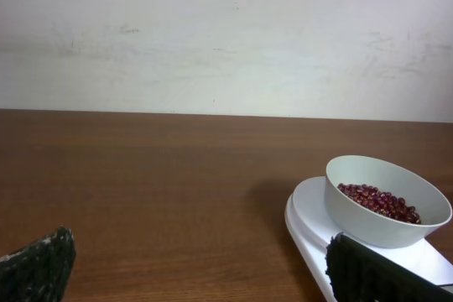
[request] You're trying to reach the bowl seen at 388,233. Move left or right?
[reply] right
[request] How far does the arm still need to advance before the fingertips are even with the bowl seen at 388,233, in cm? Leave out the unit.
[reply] 12.2
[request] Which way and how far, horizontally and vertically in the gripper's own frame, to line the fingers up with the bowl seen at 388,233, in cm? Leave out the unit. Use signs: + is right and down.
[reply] 17.1, 10.7
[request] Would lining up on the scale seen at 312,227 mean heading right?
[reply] Yes.
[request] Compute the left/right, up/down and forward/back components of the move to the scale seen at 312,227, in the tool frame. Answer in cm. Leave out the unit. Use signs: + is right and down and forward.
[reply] 11.5, 13.0, 15.6
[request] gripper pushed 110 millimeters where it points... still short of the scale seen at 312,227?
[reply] Yes.
